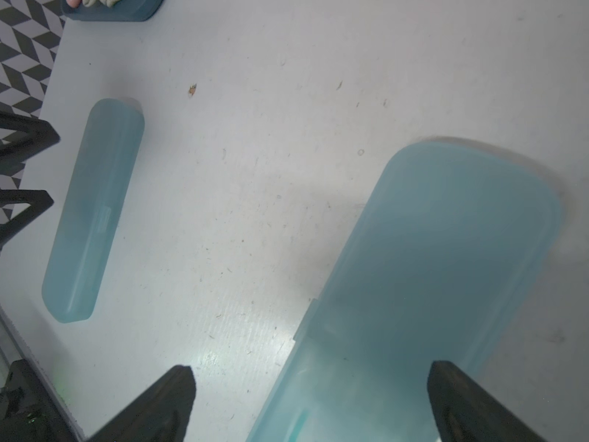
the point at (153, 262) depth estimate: 211 millimeters.
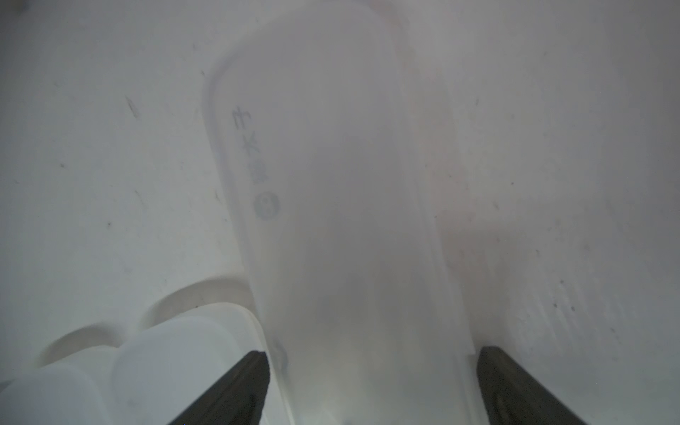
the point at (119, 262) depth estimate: 121 millimeters.
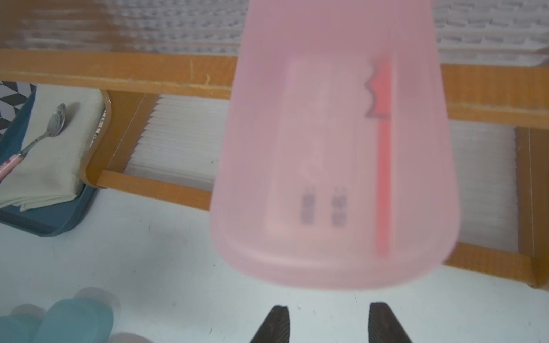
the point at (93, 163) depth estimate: 324 millimeters.
